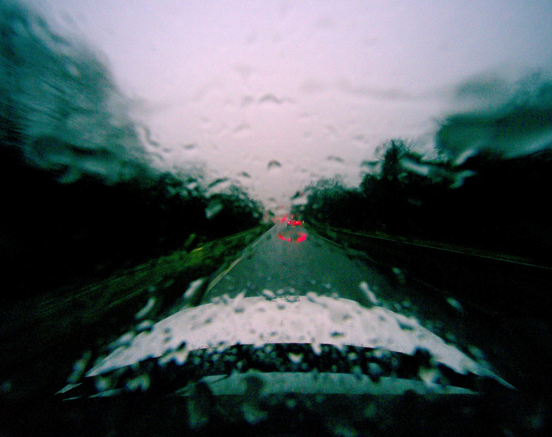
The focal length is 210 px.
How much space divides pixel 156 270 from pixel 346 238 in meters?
11.5

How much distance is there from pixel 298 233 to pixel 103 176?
71.9 feet

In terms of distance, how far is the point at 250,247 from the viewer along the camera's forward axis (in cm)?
1138

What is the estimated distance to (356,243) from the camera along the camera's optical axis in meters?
11.5

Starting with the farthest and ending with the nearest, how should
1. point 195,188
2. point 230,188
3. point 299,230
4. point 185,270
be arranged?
point 230,188
point 299,230
point 195,188
point 185,270

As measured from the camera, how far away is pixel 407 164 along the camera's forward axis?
1833 cm

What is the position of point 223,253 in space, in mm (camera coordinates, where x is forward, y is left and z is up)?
(9546, 2601, -1643)

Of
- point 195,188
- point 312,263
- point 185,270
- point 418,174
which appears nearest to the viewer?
point 185,270

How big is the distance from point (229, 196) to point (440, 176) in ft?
99.4

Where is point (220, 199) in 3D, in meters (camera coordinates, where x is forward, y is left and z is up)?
(26.00, 7.53, 2.18)

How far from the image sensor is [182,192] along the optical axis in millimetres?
18671

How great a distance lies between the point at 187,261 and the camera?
25.4 ft

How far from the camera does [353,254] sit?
29.1 ft

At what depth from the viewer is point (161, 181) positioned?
14.9 m

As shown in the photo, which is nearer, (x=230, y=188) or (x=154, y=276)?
(x=154, y=276)

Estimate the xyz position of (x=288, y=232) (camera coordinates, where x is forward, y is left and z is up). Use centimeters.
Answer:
(2917, -114, -216)

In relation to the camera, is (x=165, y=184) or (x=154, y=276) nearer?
(x=154, y=276)

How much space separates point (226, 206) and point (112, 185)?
18541mm

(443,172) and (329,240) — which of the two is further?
(443,172)

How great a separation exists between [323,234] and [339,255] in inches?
426

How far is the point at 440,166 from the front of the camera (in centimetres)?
1791

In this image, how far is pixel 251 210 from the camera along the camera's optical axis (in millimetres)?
50459

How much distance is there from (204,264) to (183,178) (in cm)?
1807
